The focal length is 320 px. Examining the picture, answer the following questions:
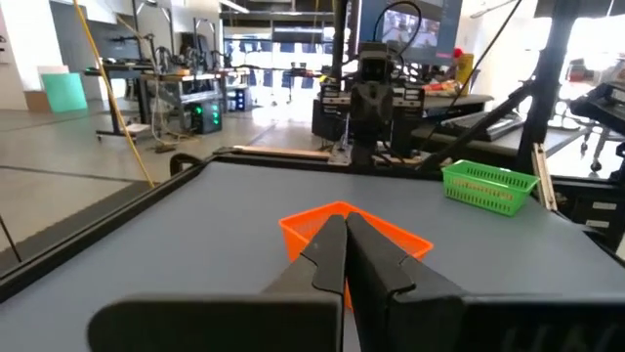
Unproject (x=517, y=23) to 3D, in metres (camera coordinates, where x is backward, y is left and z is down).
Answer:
(-3.831, -2.474, -1.896)

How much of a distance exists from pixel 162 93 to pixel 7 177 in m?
2.04

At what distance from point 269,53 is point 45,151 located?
3080 mm

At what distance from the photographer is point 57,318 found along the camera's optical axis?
30.8 centimetres

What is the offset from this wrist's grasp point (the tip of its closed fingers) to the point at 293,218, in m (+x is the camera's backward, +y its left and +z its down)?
(-0.291, 0.037, 0.031)

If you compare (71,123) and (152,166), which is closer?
(152,166)

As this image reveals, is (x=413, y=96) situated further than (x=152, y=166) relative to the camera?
No

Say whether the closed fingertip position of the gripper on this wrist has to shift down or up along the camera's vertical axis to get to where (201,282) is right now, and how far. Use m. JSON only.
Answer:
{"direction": "down", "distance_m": 0.101}

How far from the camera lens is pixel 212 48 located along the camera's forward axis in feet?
15.33

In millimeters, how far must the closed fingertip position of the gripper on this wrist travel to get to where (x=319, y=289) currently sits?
50

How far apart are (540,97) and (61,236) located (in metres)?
2.48

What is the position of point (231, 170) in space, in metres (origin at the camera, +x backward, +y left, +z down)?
(-0.736, 0.193, -0.019)

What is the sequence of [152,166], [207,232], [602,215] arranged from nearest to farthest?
[207,232] → [602,215] → [152,166]

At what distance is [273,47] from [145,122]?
7.000 ft

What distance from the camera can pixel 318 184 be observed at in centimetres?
67.8

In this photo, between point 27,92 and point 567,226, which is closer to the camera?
point 567,226

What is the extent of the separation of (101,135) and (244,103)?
206.4 centimetres

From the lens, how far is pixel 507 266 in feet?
1.37

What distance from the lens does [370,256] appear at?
2.92 inches

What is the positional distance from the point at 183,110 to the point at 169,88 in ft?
1.11

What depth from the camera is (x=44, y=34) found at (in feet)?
15.52

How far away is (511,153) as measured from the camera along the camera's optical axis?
0.76 metres

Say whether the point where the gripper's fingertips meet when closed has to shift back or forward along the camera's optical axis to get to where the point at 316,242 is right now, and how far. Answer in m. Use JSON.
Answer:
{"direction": "back", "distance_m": 0.027}

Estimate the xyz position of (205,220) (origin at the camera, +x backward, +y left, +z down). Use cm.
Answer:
(-50.7, 17.6, 6.6)

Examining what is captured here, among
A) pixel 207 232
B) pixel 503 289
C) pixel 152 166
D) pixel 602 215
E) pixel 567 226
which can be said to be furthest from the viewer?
pixel 152 166

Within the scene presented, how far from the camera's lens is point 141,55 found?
3916 mm

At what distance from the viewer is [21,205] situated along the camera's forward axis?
2304 millimetres
